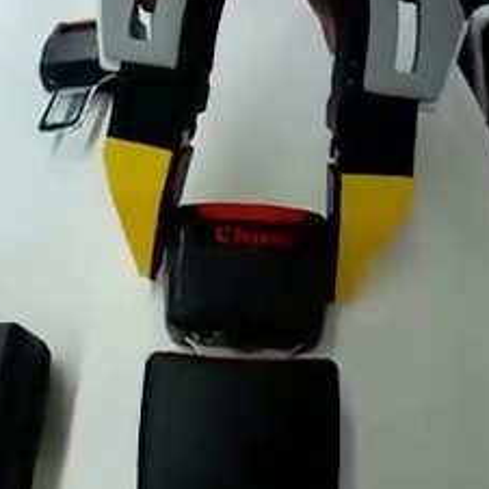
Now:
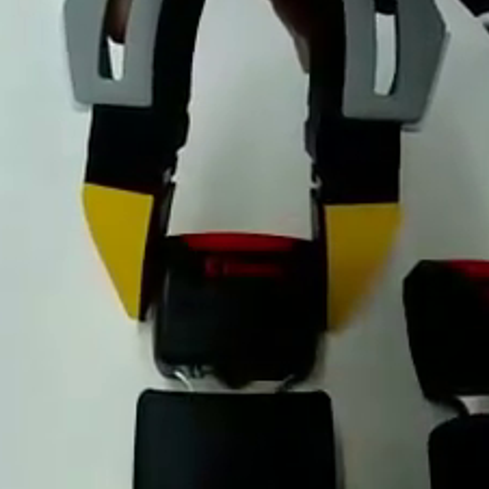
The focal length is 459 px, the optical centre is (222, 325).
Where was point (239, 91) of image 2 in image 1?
hidden
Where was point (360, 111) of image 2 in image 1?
moved
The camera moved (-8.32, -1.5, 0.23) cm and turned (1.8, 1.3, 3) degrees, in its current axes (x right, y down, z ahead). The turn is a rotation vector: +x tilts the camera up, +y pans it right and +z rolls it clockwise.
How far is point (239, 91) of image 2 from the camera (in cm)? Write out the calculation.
Match in image 1: hidden, so can't triangulate
Depth ≈ 20.9 cm
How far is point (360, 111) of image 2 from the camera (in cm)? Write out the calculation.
Match in image 1: it moved, so can't triangulate
Depth ≈ 10.3 cm
